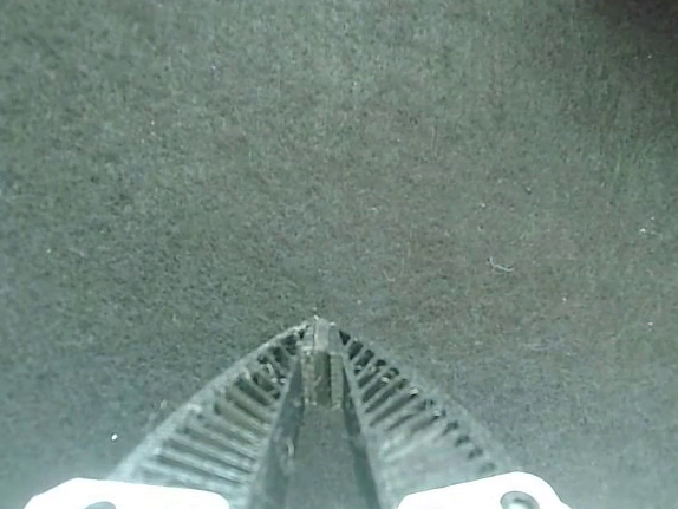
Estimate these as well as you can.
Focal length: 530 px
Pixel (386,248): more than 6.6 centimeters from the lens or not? Yes.
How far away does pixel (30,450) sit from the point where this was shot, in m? 0.142 meters.
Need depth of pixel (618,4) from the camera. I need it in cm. 16.0 centimeters.
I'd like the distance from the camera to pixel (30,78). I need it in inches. 6.0 inches.
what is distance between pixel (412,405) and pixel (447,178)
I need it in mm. 75 millimeters.
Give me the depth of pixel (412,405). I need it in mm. 98 millimeters.
